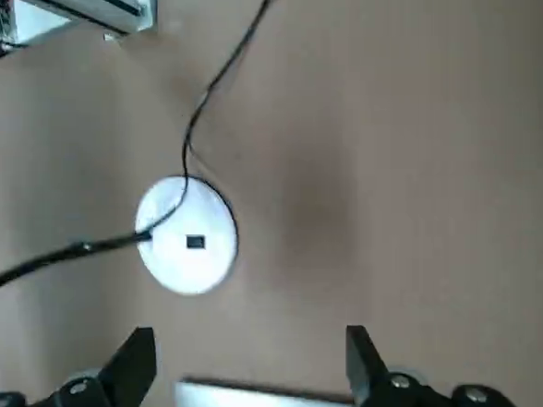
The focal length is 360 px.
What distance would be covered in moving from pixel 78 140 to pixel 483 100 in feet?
1.620

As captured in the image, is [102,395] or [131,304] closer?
[102,395]

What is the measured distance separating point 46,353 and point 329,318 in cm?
48.7

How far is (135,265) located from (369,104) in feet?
1.168

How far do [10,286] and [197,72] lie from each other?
49.4cm

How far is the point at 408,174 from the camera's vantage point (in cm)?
32.9

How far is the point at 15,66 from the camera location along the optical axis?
54.3 cm

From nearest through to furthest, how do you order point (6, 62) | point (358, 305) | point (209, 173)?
1. point (358, 305)
2. point (209, 173)
3. point (6, 62)

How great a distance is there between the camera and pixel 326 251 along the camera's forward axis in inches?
14.46

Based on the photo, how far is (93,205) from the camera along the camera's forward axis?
1.640ft

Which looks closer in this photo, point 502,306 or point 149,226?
point 502,306

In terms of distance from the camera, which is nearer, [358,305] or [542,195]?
[542,195]

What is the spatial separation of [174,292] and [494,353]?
0.351 meters

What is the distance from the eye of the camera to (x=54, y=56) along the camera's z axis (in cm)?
50.6

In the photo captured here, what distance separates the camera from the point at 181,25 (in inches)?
16.33

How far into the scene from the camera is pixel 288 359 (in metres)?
0.397

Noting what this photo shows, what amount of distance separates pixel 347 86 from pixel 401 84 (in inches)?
1.93

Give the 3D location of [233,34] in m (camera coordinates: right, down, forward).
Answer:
(-0.042, -0.184, 0.389)

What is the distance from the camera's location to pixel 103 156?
484mm

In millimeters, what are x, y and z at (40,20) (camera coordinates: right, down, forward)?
(-336, -266, 519)

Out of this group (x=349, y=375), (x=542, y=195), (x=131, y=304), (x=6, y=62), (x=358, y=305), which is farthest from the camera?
(x=6, y=62)

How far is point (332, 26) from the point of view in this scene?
34.4 centimetres

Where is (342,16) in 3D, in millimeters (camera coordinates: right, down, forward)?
(67, -179, 340)
